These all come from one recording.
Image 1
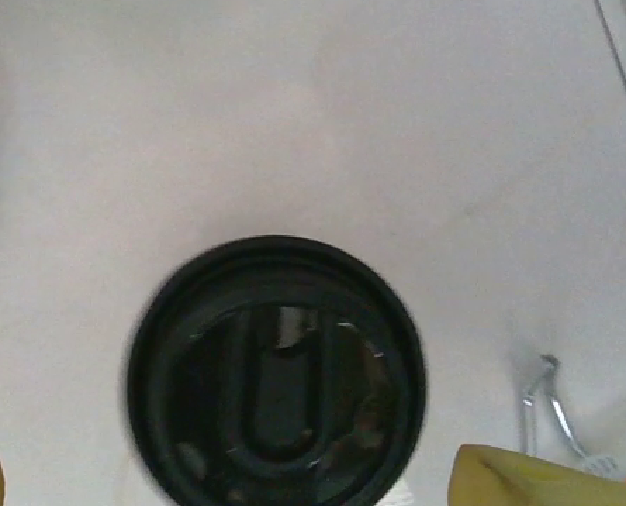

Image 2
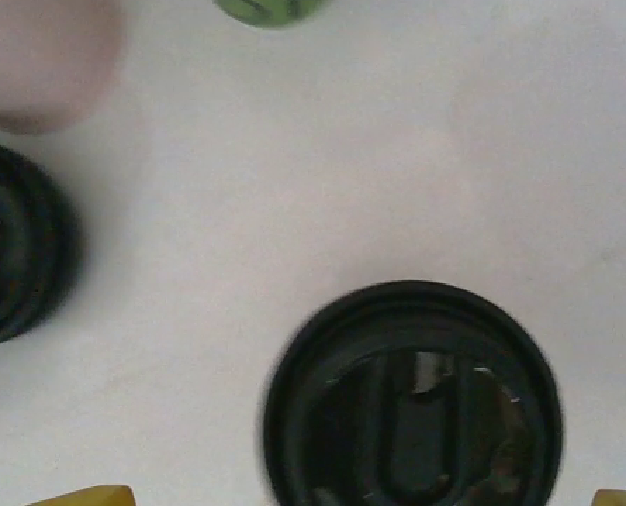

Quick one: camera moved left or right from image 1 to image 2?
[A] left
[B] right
A
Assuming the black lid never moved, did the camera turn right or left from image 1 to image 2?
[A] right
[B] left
B
